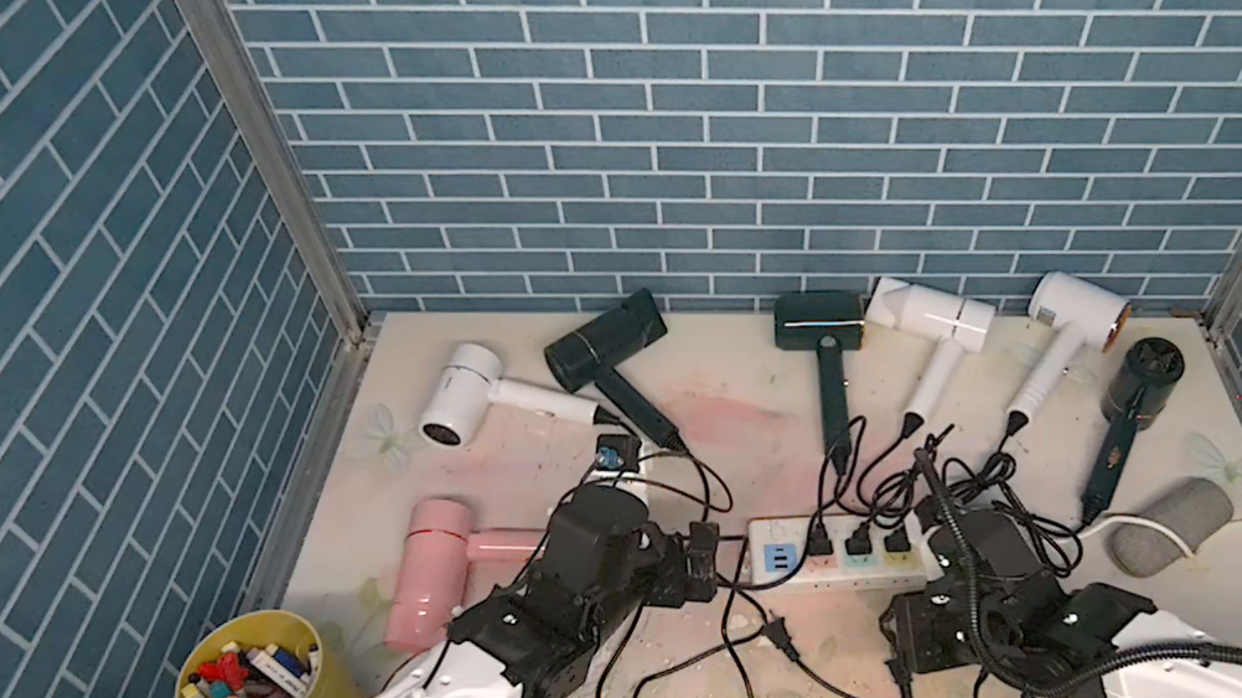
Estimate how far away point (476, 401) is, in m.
1.093
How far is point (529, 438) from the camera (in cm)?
110.7
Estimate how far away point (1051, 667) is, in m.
0.617
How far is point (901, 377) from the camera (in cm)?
116.1
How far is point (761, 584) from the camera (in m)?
0.943
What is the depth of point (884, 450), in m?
1.083
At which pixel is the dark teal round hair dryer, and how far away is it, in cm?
(1137, 397), 107.3 cm
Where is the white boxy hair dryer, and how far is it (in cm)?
(931, 379), 112.9 cm
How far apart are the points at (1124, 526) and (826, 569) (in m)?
0.338
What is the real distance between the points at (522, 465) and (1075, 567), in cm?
63.8
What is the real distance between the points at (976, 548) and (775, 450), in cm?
45.8
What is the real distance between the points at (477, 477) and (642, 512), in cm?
48.5
